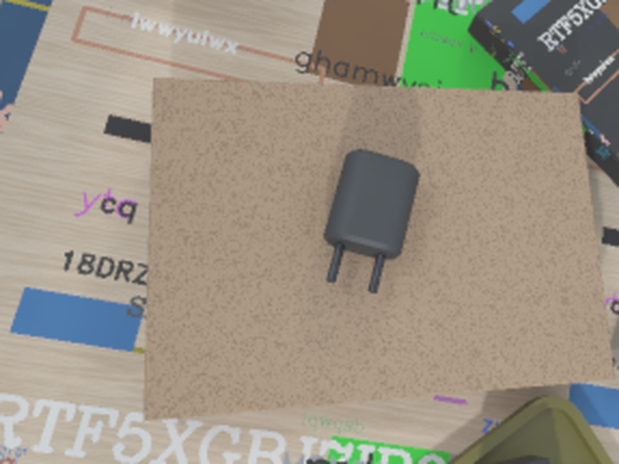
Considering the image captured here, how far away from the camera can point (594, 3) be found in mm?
408

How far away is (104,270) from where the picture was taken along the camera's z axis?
38.0 cm

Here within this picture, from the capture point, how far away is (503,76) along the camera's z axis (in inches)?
16.38

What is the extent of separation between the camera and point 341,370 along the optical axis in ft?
1.059

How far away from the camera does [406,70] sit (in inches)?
16.29

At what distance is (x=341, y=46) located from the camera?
415 millimetres

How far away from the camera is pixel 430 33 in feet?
1.378

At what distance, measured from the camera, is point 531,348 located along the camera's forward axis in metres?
0.328

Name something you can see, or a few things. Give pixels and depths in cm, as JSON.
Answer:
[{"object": "box", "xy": [432, 309], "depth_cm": 33.0}, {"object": "charger", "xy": [372, 210], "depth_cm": 31.4}]
